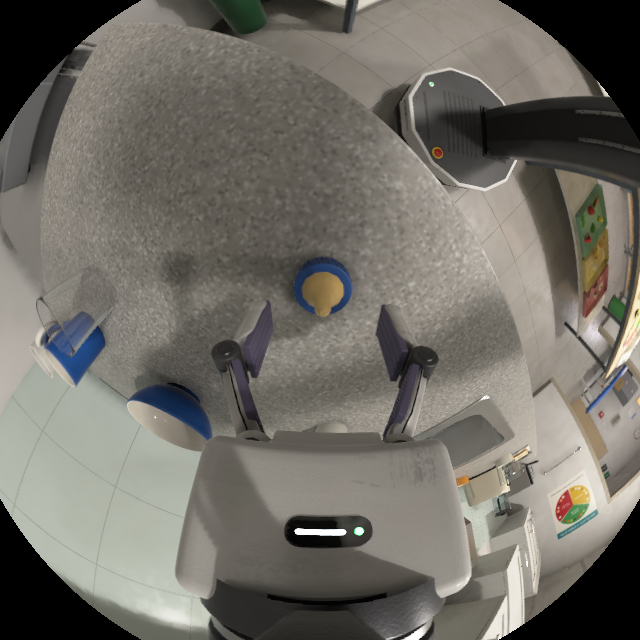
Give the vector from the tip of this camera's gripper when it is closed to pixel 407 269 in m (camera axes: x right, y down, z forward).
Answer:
(0.073, -0.048, 0.042)

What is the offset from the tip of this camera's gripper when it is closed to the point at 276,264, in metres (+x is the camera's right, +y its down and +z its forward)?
(-0.040, -0.050, 0.042)

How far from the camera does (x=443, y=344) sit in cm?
22.8

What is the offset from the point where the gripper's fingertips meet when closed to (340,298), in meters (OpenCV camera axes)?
(0.013, -0.021, 0.040)

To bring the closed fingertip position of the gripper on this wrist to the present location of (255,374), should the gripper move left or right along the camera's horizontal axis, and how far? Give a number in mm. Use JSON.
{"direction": "left", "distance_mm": 38}

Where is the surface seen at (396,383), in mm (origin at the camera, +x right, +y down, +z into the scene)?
(99, 83, 267)

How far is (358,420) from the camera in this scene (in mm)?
323

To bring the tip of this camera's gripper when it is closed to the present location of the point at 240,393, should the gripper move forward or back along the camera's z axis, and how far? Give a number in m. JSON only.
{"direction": "back", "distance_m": 0.057}

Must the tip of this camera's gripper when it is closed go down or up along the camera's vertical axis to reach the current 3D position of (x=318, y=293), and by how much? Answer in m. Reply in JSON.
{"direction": "up", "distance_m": 0.023}

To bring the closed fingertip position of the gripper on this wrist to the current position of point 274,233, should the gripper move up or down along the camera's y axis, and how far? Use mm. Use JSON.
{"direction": "up", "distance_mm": 72}

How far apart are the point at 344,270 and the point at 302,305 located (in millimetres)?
45

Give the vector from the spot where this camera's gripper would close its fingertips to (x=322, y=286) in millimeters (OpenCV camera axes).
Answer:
(-2, -28, 25)

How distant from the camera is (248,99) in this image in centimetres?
9.7

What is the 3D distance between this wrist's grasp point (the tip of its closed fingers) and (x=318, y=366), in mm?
122

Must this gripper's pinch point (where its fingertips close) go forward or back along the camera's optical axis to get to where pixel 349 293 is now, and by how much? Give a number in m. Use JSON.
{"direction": "forward", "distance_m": 0.039}

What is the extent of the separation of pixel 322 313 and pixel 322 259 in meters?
0.05

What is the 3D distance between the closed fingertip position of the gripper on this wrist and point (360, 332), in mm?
91

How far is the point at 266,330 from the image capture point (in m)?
0.13

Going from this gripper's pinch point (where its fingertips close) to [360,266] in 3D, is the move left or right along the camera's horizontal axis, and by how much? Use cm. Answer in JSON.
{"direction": "right", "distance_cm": 3.0}

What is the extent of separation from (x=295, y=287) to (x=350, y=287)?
0.04m
